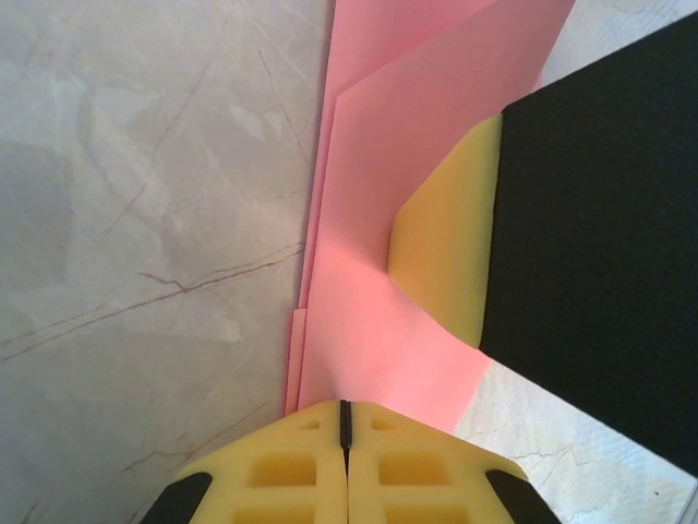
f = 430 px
The paper at pixel (370, 328) sits two centimetres from the gripper's fingertips.
